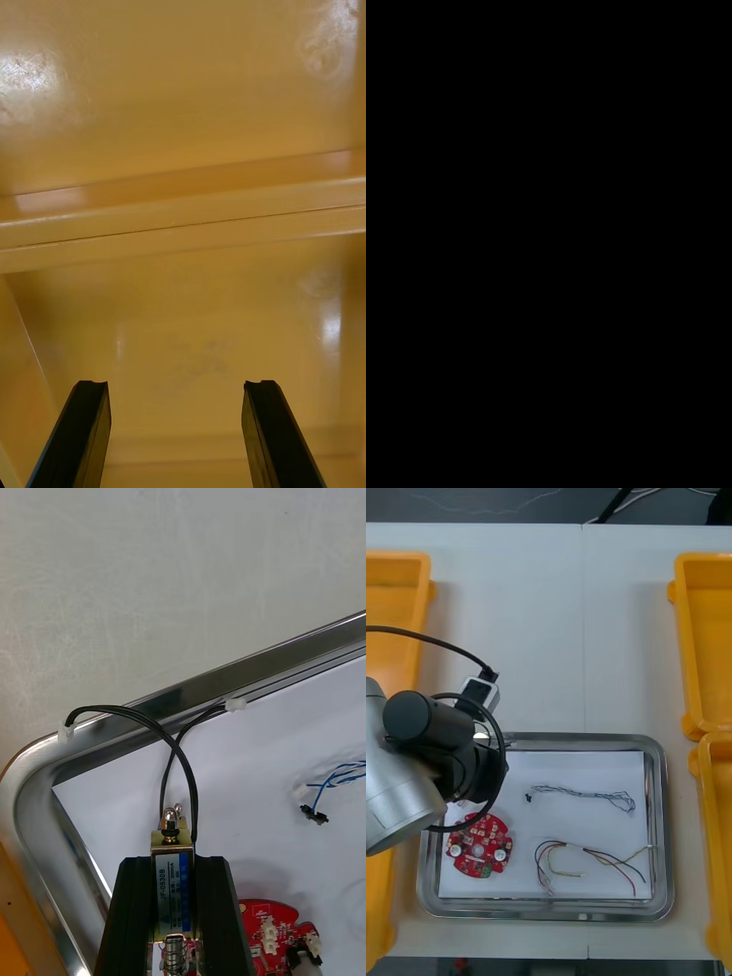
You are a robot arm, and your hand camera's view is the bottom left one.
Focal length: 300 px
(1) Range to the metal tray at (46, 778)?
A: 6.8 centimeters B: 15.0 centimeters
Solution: B
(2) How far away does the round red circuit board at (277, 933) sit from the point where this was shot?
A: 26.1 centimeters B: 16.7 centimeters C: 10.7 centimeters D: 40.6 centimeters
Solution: B
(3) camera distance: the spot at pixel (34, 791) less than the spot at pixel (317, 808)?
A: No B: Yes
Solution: B
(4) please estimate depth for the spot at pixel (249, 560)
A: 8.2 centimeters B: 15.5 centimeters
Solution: B
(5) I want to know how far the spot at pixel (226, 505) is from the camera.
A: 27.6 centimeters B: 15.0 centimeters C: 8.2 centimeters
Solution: B
